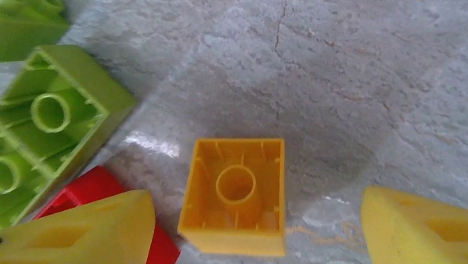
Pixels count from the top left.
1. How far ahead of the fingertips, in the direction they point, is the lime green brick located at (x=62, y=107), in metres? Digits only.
0.026
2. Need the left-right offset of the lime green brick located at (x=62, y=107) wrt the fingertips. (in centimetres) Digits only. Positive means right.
-6.9
